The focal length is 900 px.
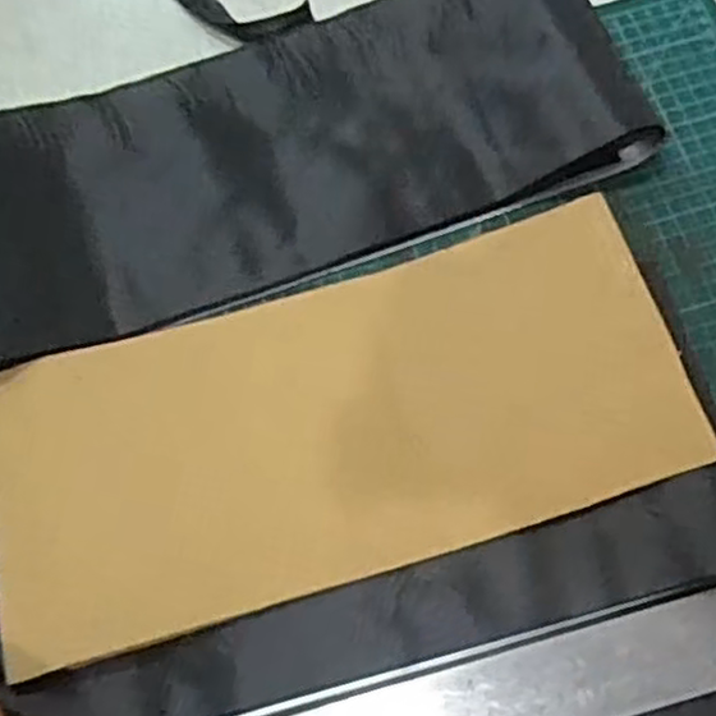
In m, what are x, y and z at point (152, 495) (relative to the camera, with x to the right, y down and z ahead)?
(-0.093, 0.062, 0.413)

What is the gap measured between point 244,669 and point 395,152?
0.869 feet

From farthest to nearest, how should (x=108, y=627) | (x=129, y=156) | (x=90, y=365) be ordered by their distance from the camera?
(x=129, y=156)
(x=90, y=365)
(x=108, y=627)

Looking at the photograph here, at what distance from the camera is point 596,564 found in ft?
1.28

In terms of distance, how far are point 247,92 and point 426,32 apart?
0.10 metres

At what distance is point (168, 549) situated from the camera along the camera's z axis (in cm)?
40.3

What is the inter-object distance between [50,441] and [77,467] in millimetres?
18

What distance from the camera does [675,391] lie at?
399 mm

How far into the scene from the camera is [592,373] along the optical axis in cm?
41.9

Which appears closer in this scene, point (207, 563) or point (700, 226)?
point (207, 563)

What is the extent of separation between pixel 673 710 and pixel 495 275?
20.9 cm

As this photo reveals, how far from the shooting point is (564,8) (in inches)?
19.20

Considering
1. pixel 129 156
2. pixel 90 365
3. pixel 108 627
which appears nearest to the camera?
pixel 108 627

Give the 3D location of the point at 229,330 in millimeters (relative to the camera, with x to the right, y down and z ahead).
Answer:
(-63, -14, 442)

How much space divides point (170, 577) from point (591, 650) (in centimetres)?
18.4

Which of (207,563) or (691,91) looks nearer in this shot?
(207,563)

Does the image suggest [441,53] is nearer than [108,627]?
No

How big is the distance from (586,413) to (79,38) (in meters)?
0.36

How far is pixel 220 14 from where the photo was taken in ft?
1.71

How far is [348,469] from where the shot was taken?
1.377 ft

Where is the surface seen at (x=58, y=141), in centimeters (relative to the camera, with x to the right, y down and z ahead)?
(-15.8, -11.4, 47.4)

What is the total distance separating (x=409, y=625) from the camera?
0.39m

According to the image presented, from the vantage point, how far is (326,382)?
0.44m
